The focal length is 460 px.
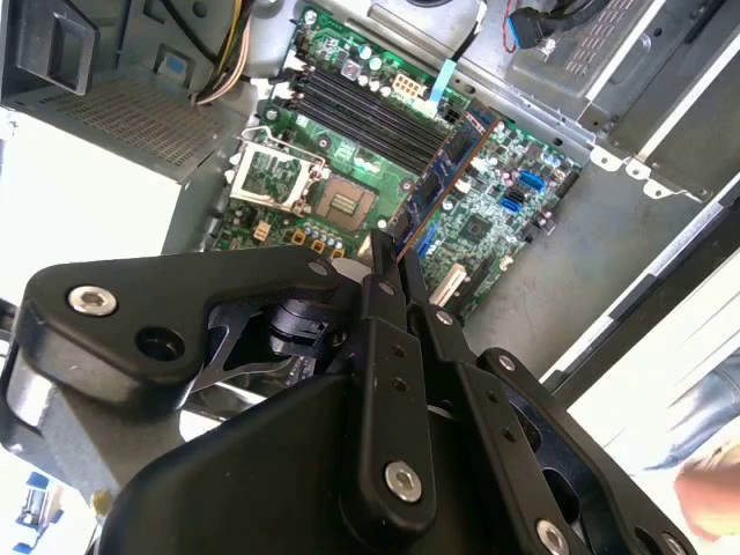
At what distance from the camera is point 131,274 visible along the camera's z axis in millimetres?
79

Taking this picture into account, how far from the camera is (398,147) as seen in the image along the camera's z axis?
0.35 metres

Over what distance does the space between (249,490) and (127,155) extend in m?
0.21

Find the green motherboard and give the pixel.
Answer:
(487, 220)

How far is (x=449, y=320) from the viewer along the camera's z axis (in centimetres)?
12.5

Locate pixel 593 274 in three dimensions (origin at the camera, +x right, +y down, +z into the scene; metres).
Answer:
(0.155, -0.001, 0.313)

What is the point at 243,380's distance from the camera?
11.93 inches

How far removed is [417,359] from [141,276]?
2.14 inches

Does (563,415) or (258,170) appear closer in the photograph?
(563,415)

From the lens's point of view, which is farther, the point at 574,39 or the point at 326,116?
the point at 326,116

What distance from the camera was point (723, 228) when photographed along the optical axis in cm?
22.3

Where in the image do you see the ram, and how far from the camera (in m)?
(445, 174), 0.148 m

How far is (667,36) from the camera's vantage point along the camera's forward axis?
326mm

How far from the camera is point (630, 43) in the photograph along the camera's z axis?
0.20 m

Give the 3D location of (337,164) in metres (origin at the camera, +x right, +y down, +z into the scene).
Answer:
(-0.025, -0.089, 0.364)

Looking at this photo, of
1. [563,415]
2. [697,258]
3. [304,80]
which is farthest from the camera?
[304,80]

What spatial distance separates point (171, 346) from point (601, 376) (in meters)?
0.27

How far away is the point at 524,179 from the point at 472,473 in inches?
12.91

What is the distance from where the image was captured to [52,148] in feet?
0.70
